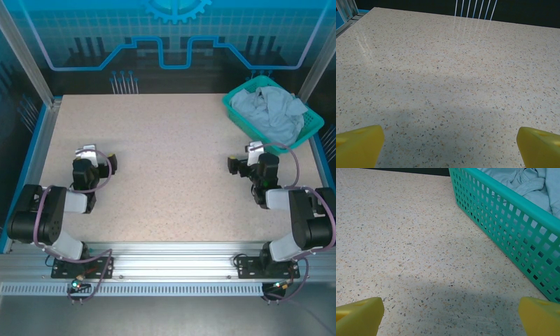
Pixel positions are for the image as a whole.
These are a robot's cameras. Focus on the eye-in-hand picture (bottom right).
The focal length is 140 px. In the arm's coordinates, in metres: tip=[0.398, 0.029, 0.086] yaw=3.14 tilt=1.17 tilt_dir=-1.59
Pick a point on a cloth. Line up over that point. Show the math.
Cloth: pixel (525, 182)
Going straight down, the gripper lands at: (447, 330)
Error right in the image ≈ 0.150 m
Error up in the image ≈ 0.243 m
Image right, in the arm's axes = (cos(yaw), sin(yaw)) = (cos(3.14), sin(3.14)) = (-1.000, 0.002)
Image up, in the arm's axes = (-sin(yaw), cos(yaw)) = (-0.002, -1.000)
Move = error right · image right + error up · image up = 0.150 · (-1.000, 0.002) + 0.243 · (-0.002, -1.000) = (-0.150, -0.243) m
Target = tip + move = (0.398, 0.029) + (-0.150, -0.243) = (0.248, -0.214) m
Distance to move = √((-0.150)² + (-0.243)²) = 0.286 m
Already lined up (within 0.02 m)? 0.286 ≥ 0.02, so no
